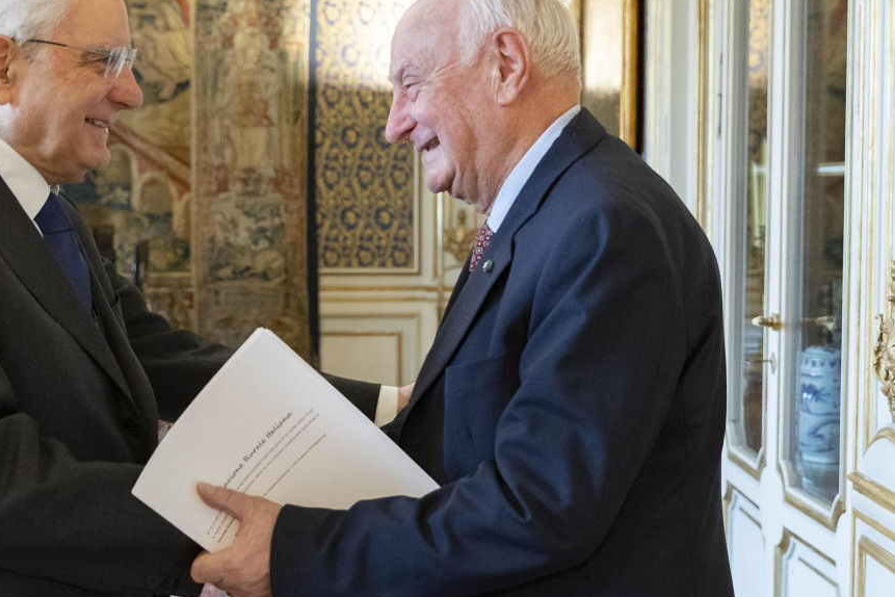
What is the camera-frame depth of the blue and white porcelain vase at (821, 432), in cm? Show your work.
Edges: (819, 344), (817, 498)
Physical size across the view ≈ 40.3 cm
Size in the image = √((819 − 817)² + (498 − 344)²) = 154 px
Focal length ≈ 1090 px
Depth = focal length × physical size ÷ size in the image = 1090 × 40.3 ÷ 154 = 285.2 cm
